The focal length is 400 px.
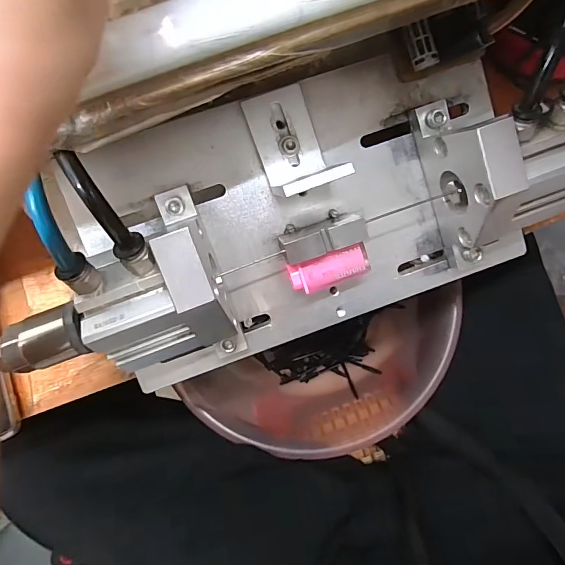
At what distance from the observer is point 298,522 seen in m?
0.407

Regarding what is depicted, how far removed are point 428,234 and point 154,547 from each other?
0.352 m

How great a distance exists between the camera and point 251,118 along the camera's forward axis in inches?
9.10

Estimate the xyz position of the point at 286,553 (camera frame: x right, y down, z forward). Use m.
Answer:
(0.003, 0.234, 0.394)

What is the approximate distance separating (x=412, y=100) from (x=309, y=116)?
0.225 feet

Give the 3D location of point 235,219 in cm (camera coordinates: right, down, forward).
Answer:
(-3.0, -4.1, 25.2)

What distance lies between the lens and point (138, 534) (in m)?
0.386

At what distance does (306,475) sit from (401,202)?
29.4 centimetres

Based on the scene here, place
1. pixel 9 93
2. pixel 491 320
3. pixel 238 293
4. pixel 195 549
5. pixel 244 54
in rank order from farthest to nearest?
1. pixel 491 320
2. pixel 195 549
3. pixel 238 293
4. pixel 244 54
5. pixel 9 93

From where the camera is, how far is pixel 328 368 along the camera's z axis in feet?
1.868

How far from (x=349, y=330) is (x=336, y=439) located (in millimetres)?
133

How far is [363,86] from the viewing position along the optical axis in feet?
0.790

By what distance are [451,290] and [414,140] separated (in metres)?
0.263

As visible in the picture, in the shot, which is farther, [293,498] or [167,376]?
[293,498]

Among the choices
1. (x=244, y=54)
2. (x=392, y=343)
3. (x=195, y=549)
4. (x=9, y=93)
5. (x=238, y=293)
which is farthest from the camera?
(x=392, y=343)

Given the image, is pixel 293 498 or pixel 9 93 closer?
pixel 9 93

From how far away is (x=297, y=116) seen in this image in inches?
9.22

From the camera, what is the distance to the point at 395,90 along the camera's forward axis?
244mm

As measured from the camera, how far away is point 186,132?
0.234 meters

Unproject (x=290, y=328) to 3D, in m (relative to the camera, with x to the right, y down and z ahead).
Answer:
(0.005, 0.028, 0.275)

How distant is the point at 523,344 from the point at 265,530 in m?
0.308

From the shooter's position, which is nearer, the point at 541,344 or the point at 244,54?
the point at 244,54

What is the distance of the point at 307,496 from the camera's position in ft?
1.367
